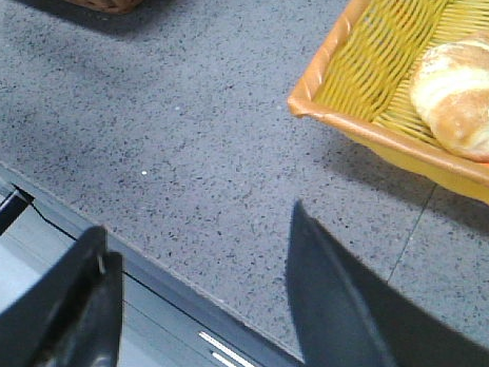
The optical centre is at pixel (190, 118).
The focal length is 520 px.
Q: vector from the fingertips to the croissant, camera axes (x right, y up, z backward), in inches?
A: (6.3, 2.1, -7.5)
